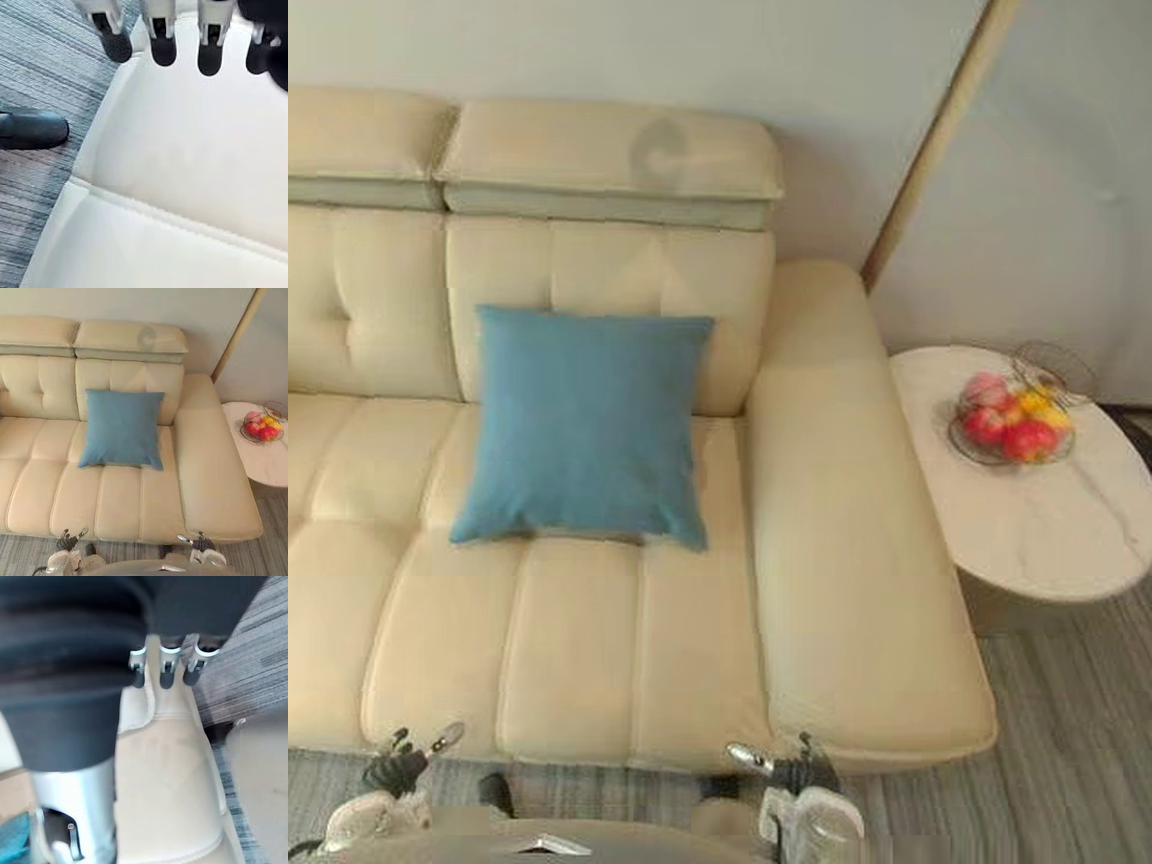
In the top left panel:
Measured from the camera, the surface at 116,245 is 10 inches away.
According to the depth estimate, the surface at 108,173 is 11 inches from the camera.
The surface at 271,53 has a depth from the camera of 2 inches.
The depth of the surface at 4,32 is 23 inches.
